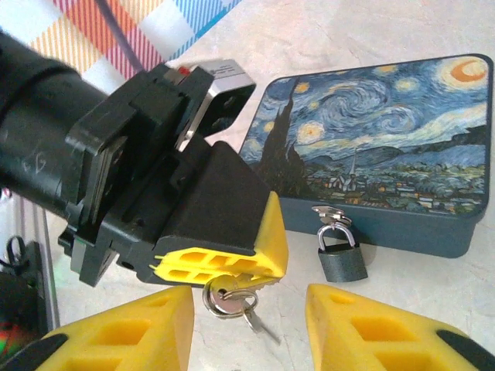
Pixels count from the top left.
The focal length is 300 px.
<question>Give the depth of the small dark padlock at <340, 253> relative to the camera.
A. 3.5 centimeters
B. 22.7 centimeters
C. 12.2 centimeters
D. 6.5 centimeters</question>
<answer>B</answer>
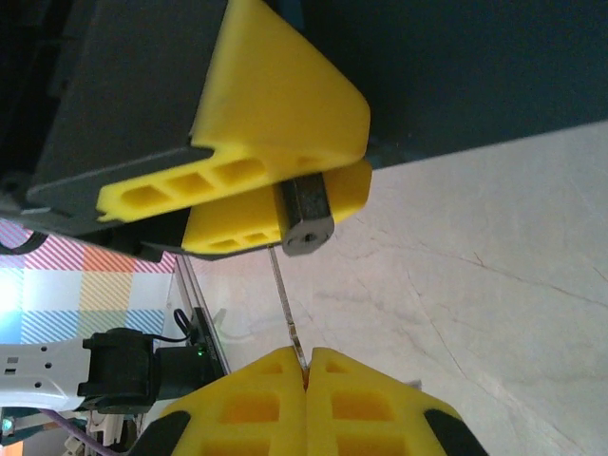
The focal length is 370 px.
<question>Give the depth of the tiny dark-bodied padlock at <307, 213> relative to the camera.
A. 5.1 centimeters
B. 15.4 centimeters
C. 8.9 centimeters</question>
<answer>C</answer>
